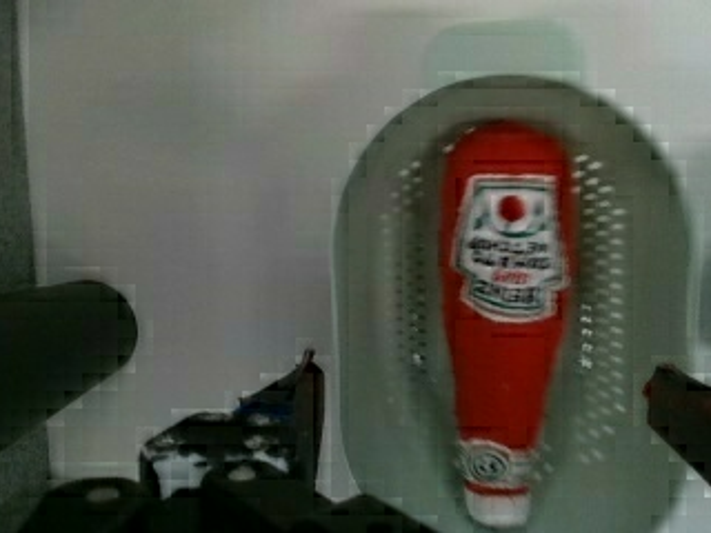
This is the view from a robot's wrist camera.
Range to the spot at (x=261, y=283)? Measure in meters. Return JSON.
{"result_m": 0.370}
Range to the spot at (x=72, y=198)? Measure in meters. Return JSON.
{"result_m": 0.370}
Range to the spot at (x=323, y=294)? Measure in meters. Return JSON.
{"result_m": 0.370}
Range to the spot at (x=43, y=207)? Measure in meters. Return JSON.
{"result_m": 0.371}
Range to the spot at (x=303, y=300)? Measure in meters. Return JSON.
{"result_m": 0.370}
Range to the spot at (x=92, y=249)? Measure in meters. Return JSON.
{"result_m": 0.373}
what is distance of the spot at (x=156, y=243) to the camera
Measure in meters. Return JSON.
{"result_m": 0.370}
